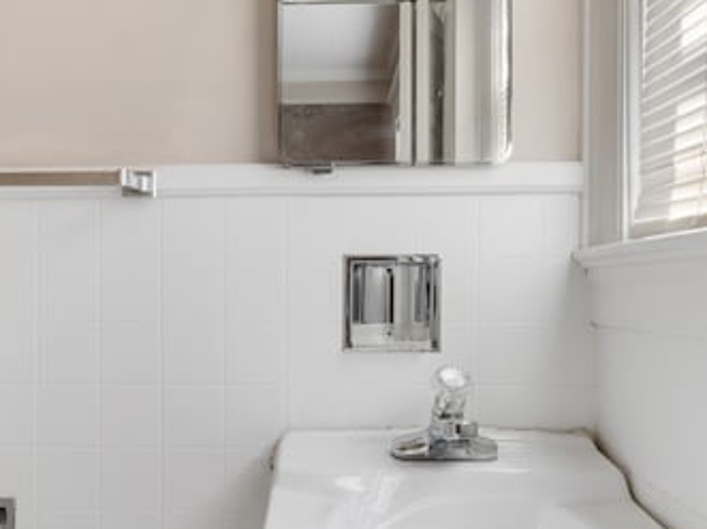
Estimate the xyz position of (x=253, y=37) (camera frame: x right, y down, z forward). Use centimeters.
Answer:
(-16, -35, 120)

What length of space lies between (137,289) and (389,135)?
1.49 feet

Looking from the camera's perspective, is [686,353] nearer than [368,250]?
Yes

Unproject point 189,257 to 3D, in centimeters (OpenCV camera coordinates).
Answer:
(-26, -1, 117)

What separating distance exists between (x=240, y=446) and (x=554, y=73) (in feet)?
2.47

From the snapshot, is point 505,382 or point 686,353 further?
point 505,382

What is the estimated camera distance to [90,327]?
3.81ft

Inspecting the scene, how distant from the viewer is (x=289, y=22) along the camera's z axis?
1.18 m

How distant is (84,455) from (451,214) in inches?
26.9

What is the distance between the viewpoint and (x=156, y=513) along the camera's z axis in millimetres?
1155

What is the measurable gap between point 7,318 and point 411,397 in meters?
0.64

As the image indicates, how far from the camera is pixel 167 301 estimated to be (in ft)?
3.84

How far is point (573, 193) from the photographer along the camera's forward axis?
3.95 ft

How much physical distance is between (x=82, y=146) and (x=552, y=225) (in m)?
0.74

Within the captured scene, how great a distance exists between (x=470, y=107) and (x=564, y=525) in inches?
24.2

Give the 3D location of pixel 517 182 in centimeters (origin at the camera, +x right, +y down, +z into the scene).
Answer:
(25, -12, 119)

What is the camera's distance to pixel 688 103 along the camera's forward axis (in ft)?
3.20

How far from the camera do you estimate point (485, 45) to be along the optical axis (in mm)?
1185

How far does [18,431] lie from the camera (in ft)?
3.79

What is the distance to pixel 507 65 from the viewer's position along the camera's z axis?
119cm
